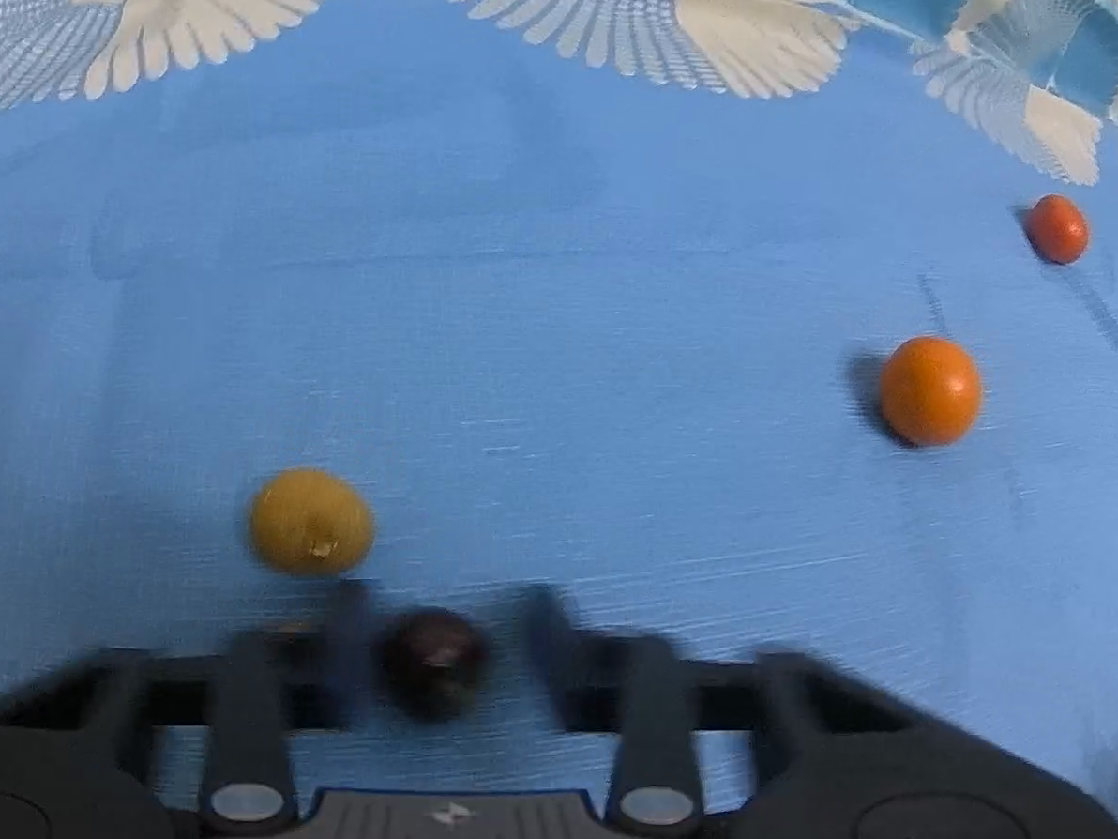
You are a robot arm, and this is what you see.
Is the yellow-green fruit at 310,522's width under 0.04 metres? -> yes
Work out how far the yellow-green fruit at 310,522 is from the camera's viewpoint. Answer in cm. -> 15.3 centimetres
